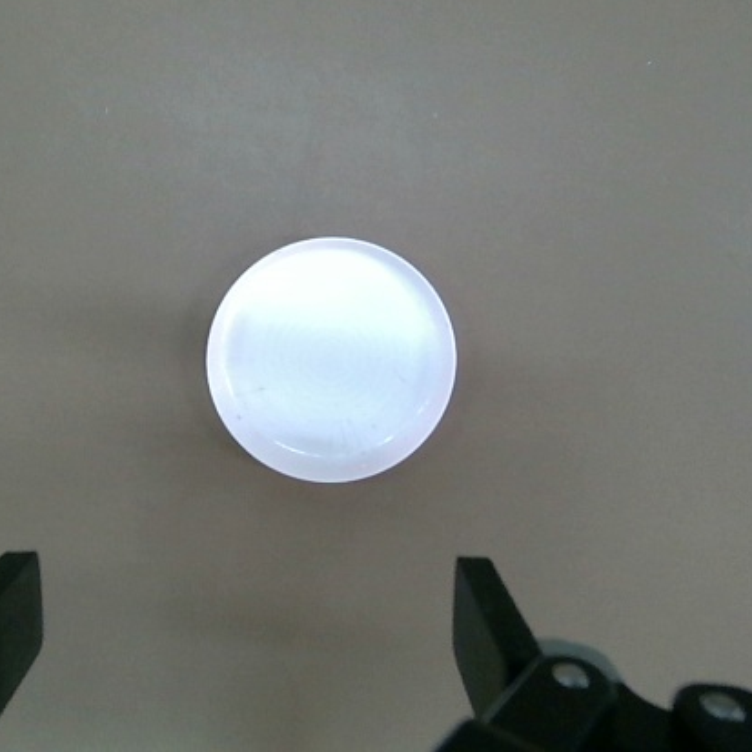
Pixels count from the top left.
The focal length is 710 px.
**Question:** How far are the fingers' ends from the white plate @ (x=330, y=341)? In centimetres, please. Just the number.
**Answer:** 37.4

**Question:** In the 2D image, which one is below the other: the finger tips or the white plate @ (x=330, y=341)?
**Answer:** the finger tips

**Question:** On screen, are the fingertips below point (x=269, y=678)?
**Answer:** no

